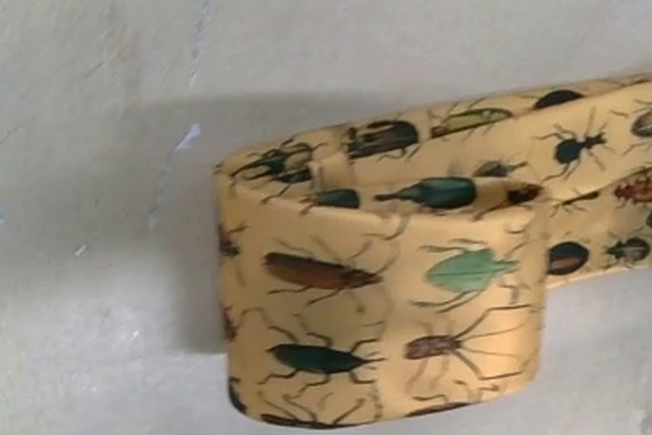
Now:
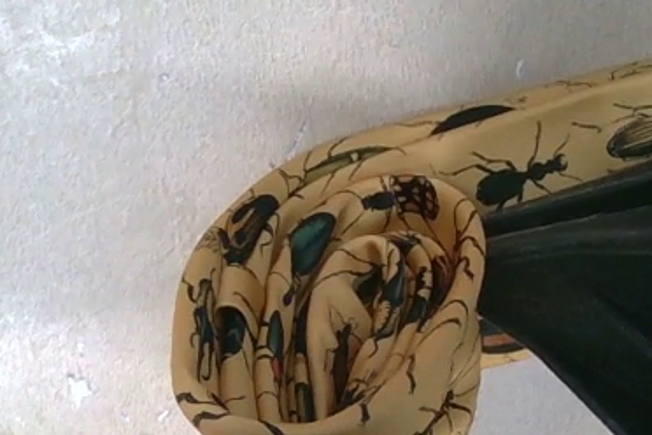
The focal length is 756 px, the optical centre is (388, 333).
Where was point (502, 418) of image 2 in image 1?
hidden
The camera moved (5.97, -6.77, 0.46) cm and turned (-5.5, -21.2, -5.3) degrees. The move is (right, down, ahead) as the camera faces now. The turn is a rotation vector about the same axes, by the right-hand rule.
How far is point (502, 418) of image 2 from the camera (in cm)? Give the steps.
Match in image 1: hidden, so can't triangulate
Depth by eye ≈ 22.0 cm
